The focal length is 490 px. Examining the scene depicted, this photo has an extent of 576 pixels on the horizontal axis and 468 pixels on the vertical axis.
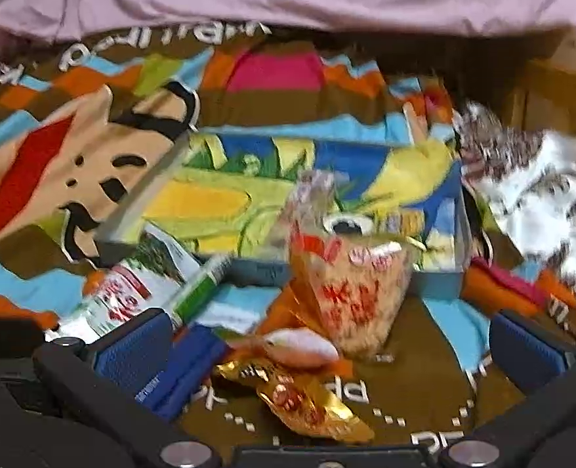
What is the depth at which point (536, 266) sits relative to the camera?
0.35m

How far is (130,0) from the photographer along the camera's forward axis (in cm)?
81.3

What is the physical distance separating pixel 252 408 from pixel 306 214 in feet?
0.75

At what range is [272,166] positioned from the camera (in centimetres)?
61.8

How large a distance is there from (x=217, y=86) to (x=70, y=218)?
308mm

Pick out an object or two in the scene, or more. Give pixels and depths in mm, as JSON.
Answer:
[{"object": "gold candy wrapper", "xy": [306, 394], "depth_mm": 284}]

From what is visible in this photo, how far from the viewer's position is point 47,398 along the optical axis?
0.08 m

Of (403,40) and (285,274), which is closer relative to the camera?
(285,274)

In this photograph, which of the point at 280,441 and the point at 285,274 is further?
the point at 285,274

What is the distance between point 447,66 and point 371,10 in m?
0.30

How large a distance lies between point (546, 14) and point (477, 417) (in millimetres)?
644

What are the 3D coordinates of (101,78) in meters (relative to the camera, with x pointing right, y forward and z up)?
(-0.291, 0.688, 0.232)

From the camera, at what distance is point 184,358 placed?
326mm

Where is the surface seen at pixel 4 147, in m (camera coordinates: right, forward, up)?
(-0.362, 0.541, 0.101)

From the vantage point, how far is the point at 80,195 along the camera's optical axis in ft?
1.81

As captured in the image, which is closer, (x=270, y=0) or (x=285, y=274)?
(x=285, y=274)

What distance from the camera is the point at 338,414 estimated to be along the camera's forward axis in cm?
27.2

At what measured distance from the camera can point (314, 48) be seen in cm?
77.4
